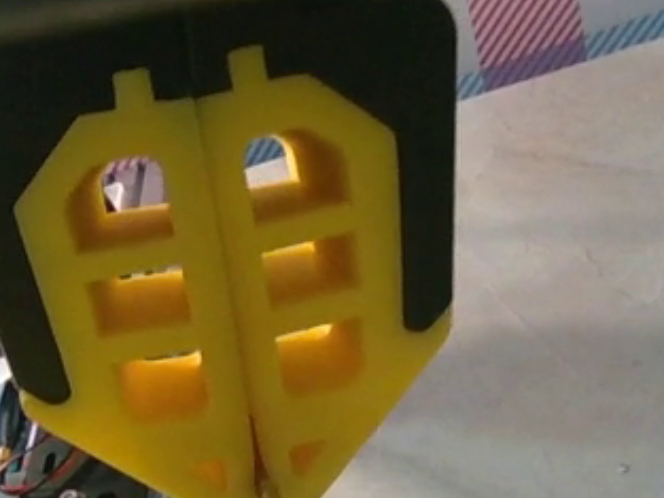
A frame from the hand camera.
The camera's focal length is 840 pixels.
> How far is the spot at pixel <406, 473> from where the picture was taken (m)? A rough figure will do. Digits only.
0.38
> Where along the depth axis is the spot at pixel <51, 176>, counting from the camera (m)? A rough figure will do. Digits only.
0.08
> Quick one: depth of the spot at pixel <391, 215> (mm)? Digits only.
90
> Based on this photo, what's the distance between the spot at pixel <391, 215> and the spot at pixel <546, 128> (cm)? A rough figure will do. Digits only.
54
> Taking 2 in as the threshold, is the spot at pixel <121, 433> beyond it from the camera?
yes
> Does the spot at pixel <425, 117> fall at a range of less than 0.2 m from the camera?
yes
